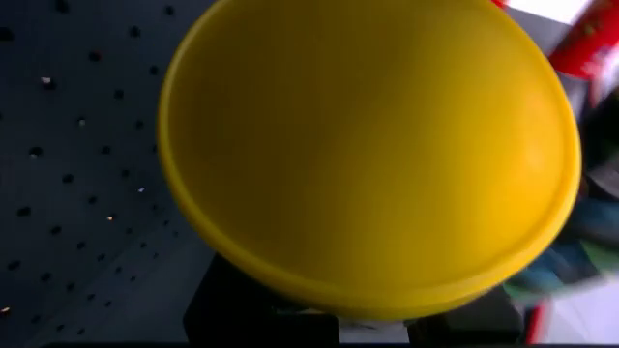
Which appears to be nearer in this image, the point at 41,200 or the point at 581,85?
the point at 41,200

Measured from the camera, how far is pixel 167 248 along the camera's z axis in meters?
0.294

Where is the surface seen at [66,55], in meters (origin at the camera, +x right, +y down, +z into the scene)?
(-0.130, -0.067, 0.169)

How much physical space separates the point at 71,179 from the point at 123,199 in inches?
1.55

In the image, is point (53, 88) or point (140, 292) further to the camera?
point (140, 292)

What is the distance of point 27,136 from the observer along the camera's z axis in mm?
173

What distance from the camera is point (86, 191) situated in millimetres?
211

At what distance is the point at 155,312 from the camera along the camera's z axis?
0.913ft

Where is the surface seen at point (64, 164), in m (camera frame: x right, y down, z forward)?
(-0.149, -0.009, 0.193)

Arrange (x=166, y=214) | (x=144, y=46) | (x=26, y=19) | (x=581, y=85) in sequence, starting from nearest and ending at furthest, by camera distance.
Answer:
(x=26, y=19) < (x=144, y=46) < (x=166, y=214) < (x=581, y=85)

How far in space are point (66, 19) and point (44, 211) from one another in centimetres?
11.3

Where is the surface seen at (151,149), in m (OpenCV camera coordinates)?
(-0.117, -0.023, 0.236)

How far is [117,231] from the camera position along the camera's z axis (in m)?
0.242

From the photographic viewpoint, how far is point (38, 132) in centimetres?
17.5

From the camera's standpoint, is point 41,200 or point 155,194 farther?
point 155,194

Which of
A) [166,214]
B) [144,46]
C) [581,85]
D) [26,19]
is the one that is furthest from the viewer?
[581,85]

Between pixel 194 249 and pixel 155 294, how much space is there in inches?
1.98

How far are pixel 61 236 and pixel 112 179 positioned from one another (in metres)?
0.048

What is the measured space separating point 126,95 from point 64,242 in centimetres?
10.7

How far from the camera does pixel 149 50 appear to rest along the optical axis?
0.204 meters

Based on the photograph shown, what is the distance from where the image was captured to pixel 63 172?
195 mm

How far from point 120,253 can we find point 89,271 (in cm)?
2.3

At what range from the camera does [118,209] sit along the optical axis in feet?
0.774
